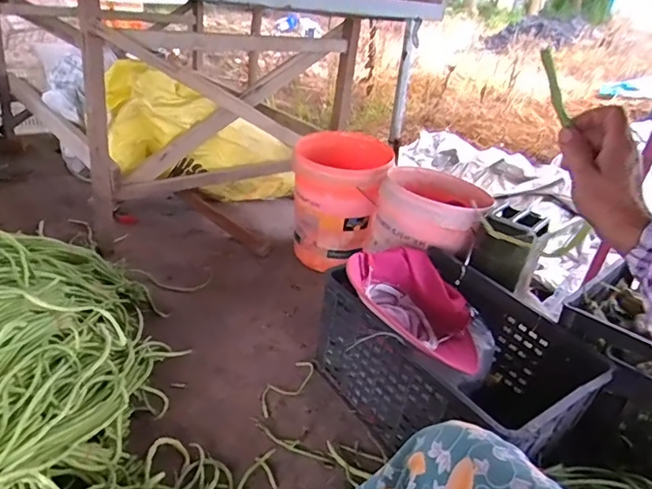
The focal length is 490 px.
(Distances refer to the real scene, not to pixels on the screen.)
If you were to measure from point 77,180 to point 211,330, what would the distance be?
118.6 cm

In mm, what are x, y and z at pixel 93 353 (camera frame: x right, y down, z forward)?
(-407, 191, 842)

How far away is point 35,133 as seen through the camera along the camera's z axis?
88.35 inches

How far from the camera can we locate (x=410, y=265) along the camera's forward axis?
1.187 m

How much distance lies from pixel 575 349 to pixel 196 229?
119.8 cm

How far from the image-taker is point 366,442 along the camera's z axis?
1017 millimetres

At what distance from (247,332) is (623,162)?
1.025 m

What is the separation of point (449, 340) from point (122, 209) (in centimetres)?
137.1

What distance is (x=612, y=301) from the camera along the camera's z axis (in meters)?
1.185

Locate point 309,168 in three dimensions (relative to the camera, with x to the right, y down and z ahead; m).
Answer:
(-0.052, -0.232, 1.491)

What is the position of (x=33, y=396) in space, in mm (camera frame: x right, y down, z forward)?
(-436, 226, 714)

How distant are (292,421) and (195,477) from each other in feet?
0.753

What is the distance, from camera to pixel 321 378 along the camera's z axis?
117.3cm

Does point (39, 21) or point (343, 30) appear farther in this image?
point (39, 21)

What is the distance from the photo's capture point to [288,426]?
1034 millimetres

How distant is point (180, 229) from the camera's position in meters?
1.671

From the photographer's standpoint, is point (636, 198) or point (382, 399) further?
point (382, 399)

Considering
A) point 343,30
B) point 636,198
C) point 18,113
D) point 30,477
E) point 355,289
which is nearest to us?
point 636,198

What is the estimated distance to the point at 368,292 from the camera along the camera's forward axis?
1123 millimetres

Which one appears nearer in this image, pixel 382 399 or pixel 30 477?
pixel 30 477

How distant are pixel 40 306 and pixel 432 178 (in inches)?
45.03

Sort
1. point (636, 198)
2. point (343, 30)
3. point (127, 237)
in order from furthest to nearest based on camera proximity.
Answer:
point (343, 30) > point (127, 237) > point (636, 198)

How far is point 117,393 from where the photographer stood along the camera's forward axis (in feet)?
2.798
